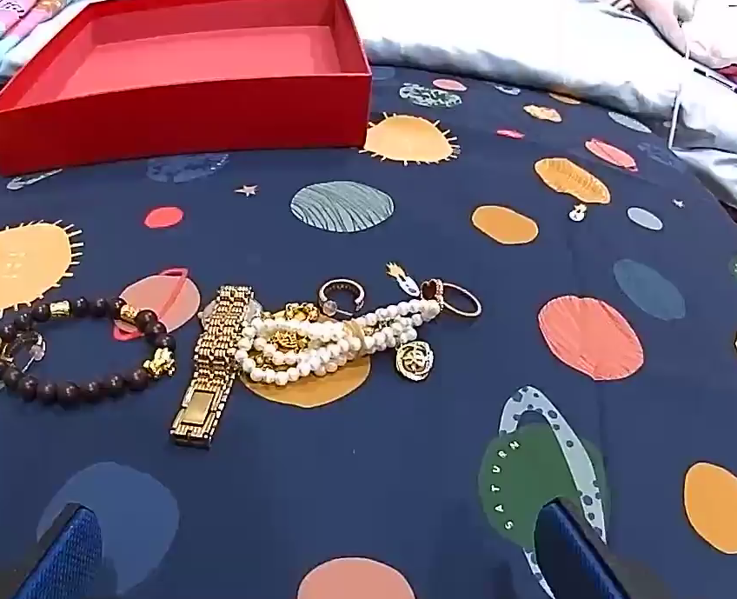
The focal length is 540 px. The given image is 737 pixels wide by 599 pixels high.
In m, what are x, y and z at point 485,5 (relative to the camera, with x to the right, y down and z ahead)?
(0.198, -0.483, 0.774)

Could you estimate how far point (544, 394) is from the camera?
0.18 m

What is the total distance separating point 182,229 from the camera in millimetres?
240

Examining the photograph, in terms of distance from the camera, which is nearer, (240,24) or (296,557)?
(296,557)

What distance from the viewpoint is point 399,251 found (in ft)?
0.78

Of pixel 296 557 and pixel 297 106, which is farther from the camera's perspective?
pixel 297 106

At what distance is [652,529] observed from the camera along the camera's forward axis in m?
0.14

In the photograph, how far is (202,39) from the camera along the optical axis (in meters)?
0.44

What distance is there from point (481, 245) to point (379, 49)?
1.027ft

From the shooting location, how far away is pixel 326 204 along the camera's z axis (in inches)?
10.35

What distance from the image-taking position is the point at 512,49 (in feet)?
1.60

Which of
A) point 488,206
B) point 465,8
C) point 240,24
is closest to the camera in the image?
point 488,206

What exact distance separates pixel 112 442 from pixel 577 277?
203 mm

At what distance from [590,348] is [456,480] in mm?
86

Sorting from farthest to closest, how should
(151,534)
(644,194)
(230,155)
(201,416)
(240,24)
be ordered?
(240,24) > (644,194) > (230,155) > (201,416) > (151,534)

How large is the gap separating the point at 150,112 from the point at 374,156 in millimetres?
133

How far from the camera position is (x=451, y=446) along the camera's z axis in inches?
6.22

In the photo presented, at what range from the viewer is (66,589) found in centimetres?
8.2

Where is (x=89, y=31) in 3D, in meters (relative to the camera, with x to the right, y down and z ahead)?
(-0.258, -0.267, 0.421)

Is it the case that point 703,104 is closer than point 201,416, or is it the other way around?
point 201,416

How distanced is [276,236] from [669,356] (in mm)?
179

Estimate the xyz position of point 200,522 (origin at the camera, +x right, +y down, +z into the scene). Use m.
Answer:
(-0.045, 0.059, 0.130)

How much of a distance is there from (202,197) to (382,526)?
193 mm
